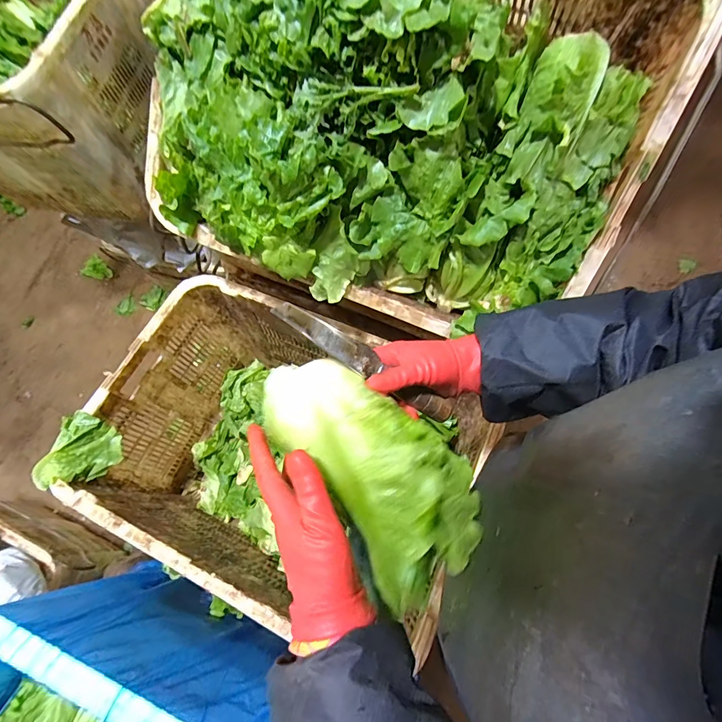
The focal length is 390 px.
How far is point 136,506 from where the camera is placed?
71.9cm

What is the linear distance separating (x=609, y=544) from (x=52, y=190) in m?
1.147

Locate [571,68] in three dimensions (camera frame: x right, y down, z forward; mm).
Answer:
(257, -358, 478)

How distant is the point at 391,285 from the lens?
1.985 feet

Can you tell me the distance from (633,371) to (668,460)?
5.96 inches

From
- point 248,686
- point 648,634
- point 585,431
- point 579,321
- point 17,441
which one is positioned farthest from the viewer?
point 17,441

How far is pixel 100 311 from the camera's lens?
1557 mm

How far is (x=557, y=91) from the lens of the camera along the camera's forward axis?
0.476 meters

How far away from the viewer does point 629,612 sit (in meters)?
0.161

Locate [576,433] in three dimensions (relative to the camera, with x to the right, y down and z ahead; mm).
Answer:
(149, 50, 270)

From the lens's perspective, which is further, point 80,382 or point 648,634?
point 80,382

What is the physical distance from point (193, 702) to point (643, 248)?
2254 millimetres

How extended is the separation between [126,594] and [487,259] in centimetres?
79.0

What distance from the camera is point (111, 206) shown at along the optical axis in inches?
35.43

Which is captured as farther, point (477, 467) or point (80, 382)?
point (80, 382)

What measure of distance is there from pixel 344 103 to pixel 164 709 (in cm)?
73.7

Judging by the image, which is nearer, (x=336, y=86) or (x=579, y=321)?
(x=579, y=321)

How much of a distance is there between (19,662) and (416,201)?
743 millimetres

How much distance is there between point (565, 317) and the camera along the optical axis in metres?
0.351

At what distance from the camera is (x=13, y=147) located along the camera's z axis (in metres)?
0.748

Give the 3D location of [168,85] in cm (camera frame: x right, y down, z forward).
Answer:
(-28.3, -40.3, 57.3)

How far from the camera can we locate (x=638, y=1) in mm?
482

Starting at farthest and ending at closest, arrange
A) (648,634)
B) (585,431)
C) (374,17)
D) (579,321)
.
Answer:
(374,17) > (579,321) > (585,431) > (648,634)
